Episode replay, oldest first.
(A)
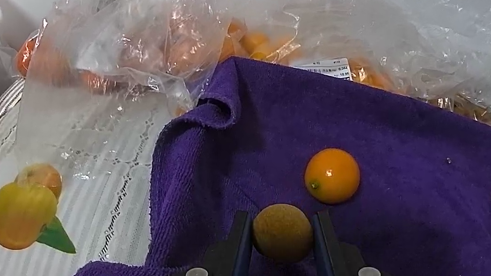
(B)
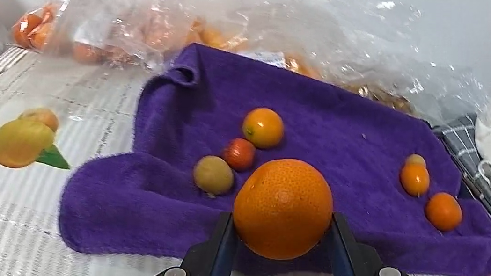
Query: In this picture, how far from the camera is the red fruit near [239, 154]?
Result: About 0.21 m.
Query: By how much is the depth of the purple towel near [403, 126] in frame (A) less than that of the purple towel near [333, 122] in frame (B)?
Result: 0.08 m.
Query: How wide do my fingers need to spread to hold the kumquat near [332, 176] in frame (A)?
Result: About 0.03 m.
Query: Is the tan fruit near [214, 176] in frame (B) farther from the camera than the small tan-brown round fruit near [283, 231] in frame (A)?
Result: Yes.
